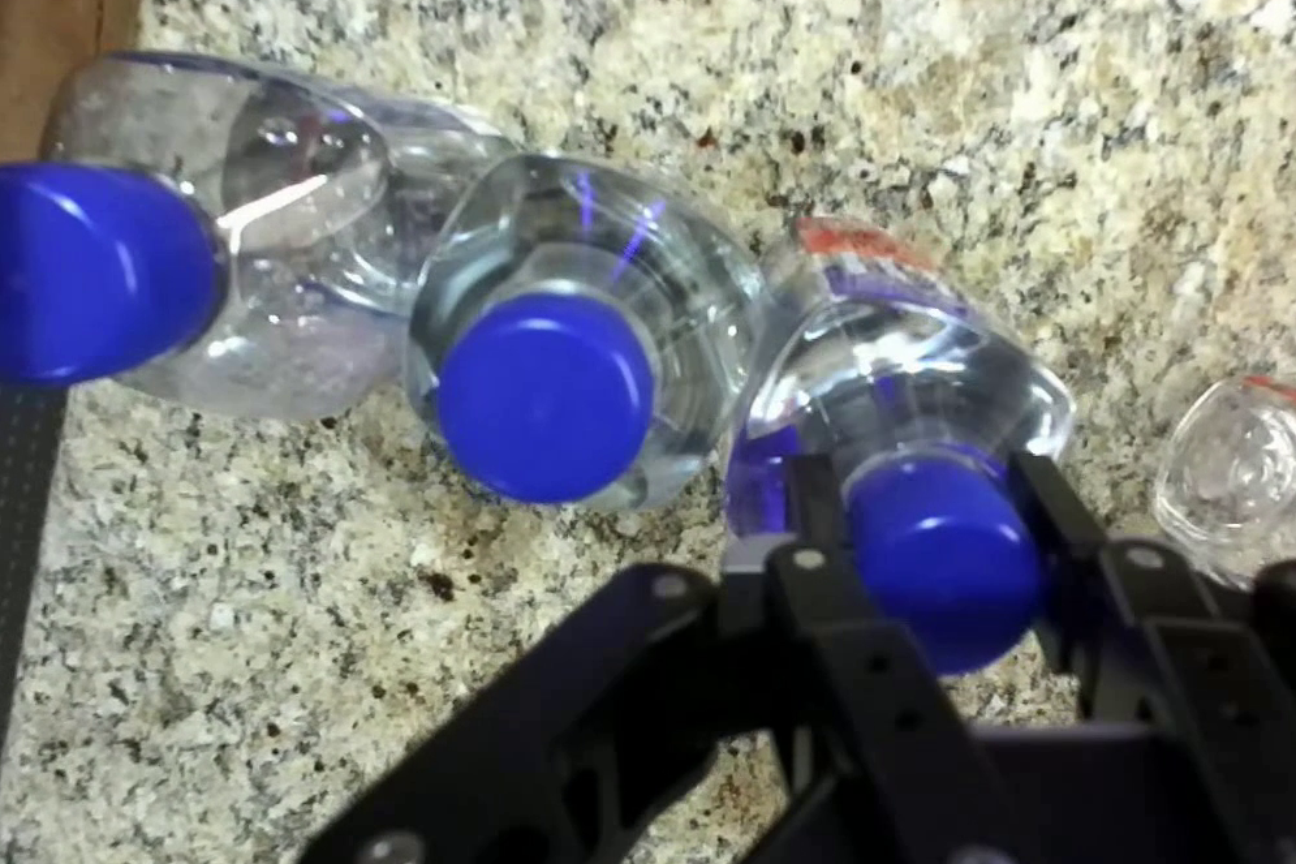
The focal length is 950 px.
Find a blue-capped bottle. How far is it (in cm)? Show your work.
Location: (913, 362)
Edges: (736, 407), (1004, 475)
Size in pixels = sqrt((1004 - 736)^2 + (475 - 407)^2) = 276 px
True size: about 5.3 cm
Depth = focal length * true size / size in pixels = 950 * 5.3 / 276 = 18.2 cm
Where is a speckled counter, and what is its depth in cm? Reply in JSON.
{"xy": [292, 637], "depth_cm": 33.6}
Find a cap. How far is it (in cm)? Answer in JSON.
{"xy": [943, 566], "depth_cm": 14.0}
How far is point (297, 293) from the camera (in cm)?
16.6
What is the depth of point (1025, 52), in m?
0.293
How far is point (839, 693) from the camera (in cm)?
9.2
